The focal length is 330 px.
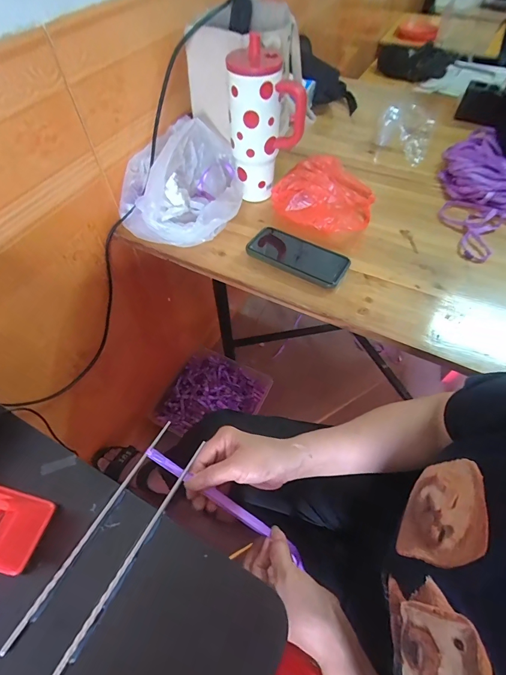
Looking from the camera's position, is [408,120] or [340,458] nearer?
[340,458]

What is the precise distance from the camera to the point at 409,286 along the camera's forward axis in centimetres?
52.6

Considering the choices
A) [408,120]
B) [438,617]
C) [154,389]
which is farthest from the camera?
[154,389]

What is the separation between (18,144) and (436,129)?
83.4 cm

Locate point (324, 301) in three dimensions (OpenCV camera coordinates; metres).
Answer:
(0.109, -0.055, 0.512)

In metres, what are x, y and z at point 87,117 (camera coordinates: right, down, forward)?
(-0.253, -0.337, 0.512)

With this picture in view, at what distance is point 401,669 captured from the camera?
261 millimetres

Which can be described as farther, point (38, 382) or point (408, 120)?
point (408, 120)

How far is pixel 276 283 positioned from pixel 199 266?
0.13 m

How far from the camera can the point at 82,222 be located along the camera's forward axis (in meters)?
0.57

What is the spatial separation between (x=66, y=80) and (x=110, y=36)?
0.349 feet

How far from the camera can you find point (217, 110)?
63.6 cm

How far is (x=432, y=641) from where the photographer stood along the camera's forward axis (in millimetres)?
248

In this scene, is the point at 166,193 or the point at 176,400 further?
the point at 176,400

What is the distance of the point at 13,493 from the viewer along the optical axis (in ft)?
1.04

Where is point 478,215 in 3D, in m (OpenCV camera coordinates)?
(0.410, -0.222, 0.609)

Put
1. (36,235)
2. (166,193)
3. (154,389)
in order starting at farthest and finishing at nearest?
(154,389) → (166,193) → (36,235)

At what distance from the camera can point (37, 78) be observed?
42.6 cm

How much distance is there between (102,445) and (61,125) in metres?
0.77

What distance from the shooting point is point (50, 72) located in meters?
0.44

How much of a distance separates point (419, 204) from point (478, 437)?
20.23 inches

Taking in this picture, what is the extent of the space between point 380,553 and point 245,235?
528 mm

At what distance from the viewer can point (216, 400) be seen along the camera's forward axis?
1045 mm
